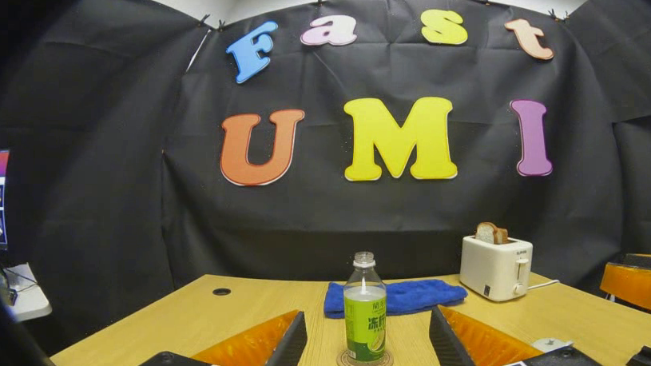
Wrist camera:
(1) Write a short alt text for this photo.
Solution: A bottle, a blue cloth and a toaster sit on a table in front of a black backdrop with colourful letters.
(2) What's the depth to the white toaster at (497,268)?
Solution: 43.2 cm
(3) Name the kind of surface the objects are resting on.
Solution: A light wooden table
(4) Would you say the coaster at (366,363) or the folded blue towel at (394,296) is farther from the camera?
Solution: the folded blue towel
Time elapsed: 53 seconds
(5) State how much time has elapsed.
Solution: 53 seconds
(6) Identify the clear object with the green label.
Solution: It is a plastic drink bottle.
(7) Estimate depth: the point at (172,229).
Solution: 78.6 cm
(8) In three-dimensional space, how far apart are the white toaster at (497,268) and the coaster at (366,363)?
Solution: 36.9 cm
